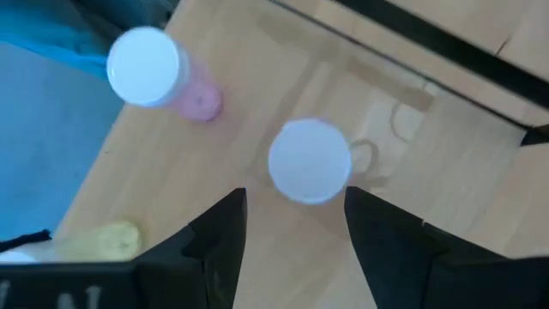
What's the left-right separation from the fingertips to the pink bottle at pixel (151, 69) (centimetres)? 5.1 centimetres to the left
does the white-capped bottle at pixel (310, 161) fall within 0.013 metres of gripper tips No
